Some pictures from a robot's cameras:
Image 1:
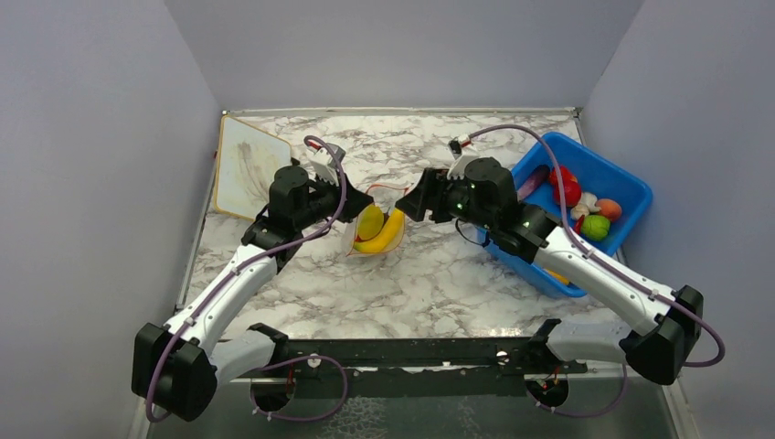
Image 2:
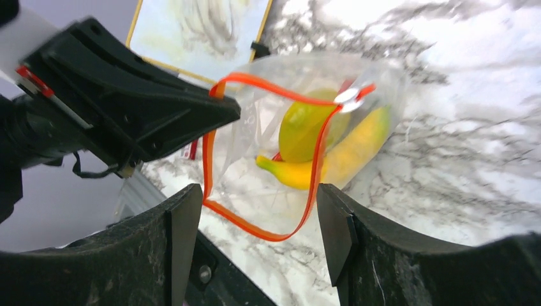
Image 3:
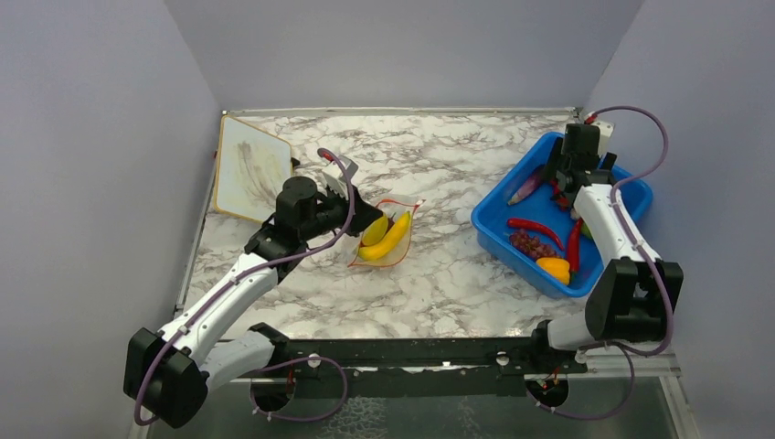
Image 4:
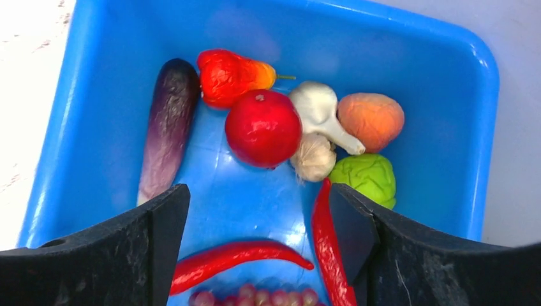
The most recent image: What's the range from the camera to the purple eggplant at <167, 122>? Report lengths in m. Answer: 0.255 metres
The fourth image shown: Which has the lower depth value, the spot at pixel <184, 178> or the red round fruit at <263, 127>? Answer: the red round fruit at <263, 127>
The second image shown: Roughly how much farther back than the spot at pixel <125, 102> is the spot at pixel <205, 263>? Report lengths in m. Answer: 0.312 metres
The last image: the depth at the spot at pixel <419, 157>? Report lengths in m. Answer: 0.258 metres
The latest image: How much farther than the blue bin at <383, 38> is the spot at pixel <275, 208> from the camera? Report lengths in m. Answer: 0.088 metres
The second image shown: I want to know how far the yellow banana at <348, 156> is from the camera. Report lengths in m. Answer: 0.271 metres
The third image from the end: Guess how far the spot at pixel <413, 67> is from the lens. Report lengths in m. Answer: 0.355 metres
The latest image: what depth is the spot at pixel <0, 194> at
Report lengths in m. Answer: 0.270 metres
